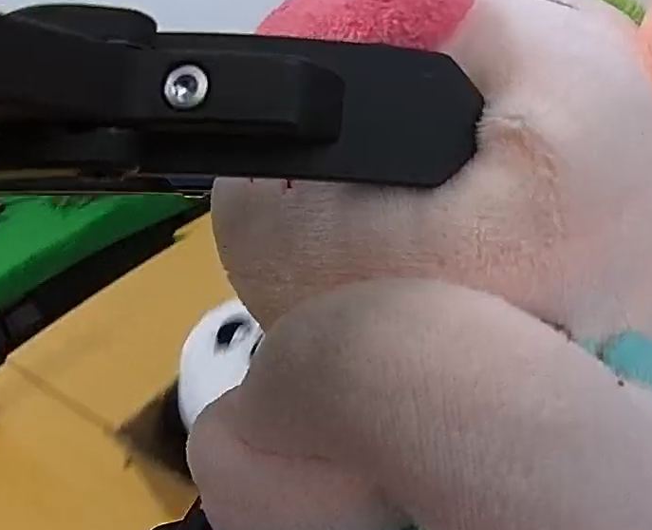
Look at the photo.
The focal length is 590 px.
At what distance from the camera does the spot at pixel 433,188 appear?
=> 7.6 centimeters
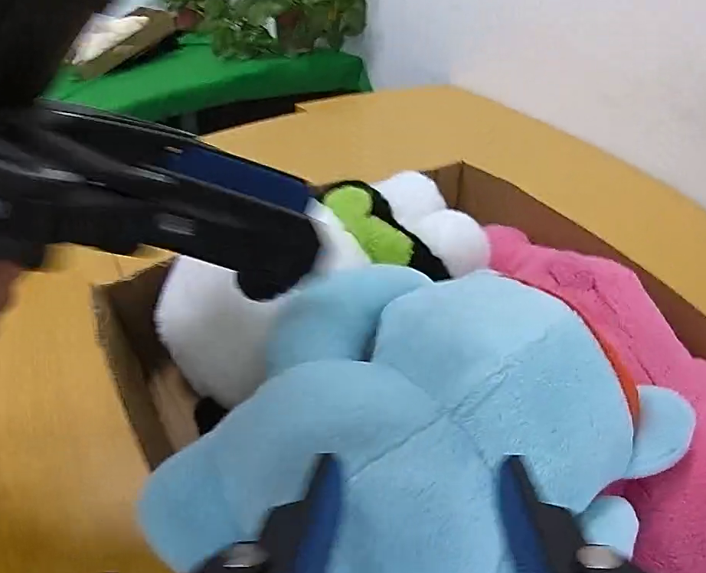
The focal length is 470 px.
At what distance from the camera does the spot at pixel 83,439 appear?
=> 24.3 centimeters
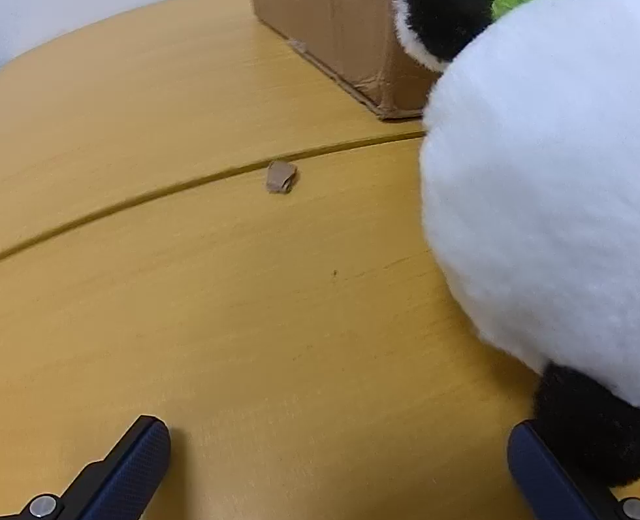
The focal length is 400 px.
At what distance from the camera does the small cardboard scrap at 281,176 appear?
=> 18.0 centimeters
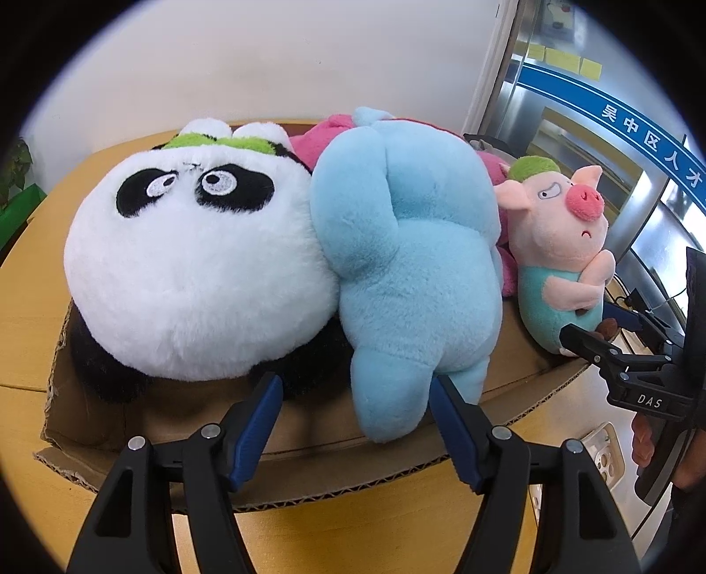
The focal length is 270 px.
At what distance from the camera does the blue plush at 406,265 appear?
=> 11.3 centimeters
